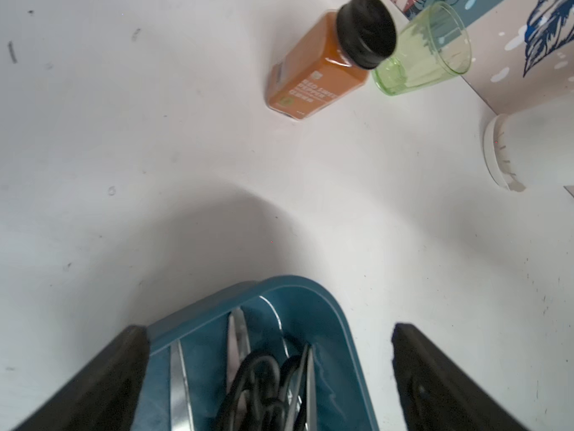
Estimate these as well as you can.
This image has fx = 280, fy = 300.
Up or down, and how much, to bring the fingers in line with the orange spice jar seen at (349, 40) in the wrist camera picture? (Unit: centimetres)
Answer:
up by 7.9 centimetres
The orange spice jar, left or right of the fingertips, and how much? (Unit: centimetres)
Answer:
right by 4.9 centimetres
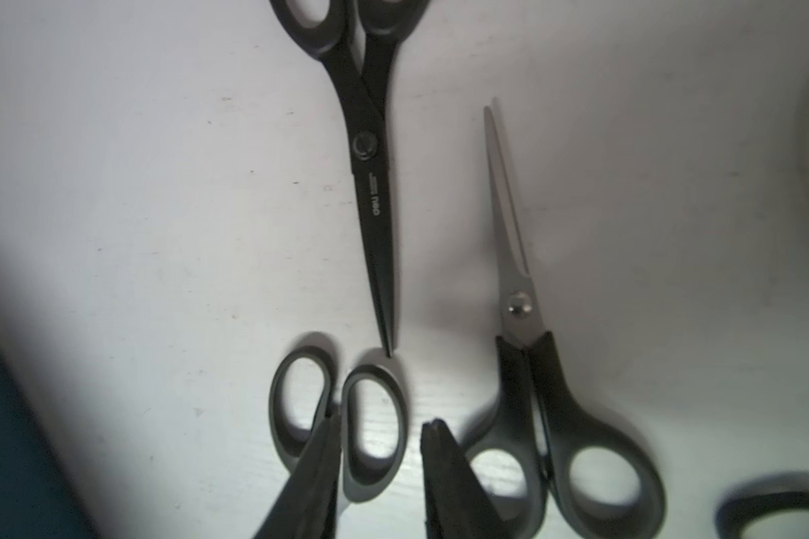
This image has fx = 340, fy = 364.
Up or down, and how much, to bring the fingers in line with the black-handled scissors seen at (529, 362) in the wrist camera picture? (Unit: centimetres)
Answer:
up by 0.5 centimetres
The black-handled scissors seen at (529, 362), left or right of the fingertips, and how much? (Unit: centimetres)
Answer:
right by 5.1 centimetres
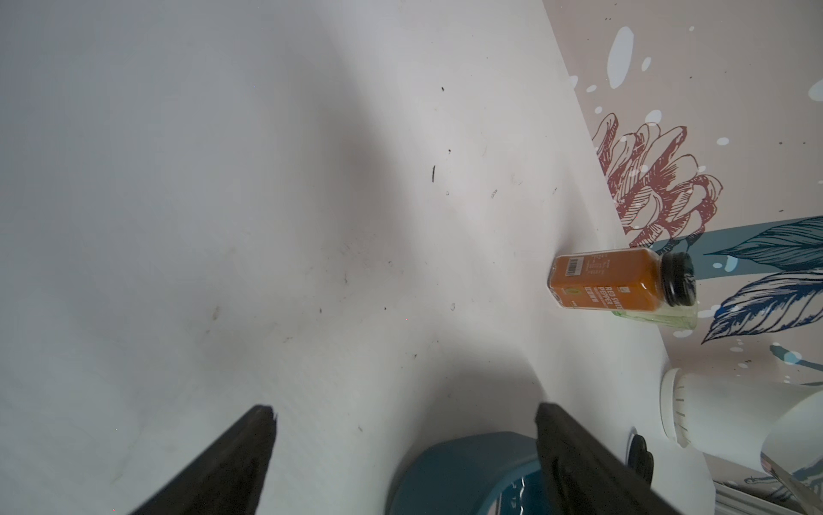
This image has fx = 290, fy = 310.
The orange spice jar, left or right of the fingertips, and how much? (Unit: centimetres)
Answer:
right by 19.5 centimetres
